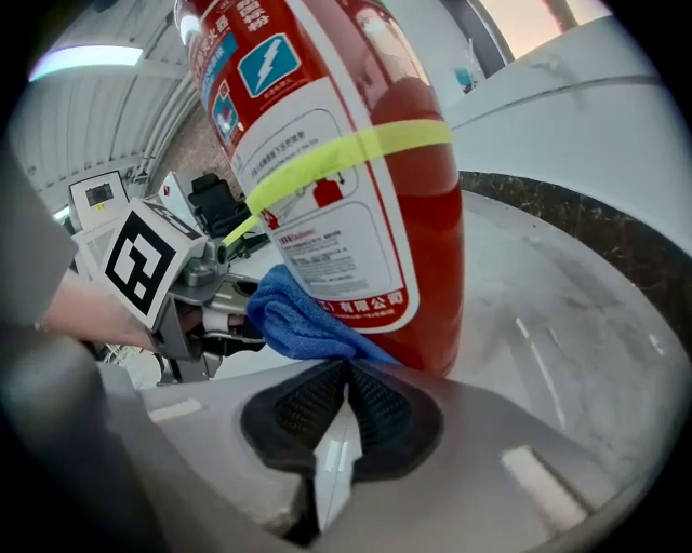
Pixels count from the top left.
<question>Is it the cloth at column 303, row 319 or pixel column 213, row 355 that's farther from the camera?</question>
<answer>Pixel column 213, row 355.</answer>
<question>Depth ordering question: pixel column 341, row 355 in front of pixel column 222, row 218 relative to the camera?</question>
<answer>Yes.</answer>
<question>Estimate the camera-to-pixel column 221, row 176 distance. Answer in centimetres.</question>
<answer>180.3 centimeters.</answer>
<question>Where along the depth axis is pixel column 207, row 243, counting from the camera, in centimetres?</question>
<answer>12.4 centimeters.</answer>
